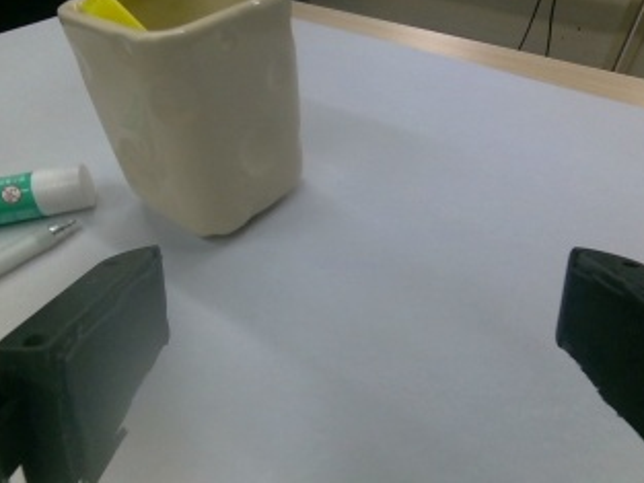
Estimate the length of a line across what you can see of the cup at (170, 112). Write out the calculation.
Actual size ≈ 9.4 cm
Opposite edges: (99, 115), (299, 107)
Apparent size = √((299 − 99)² + (115 − 107)²) = 200 px
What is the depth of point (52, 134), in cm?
32.1
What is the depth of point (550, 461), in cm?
15.0
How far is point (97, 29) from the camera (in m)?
0.167
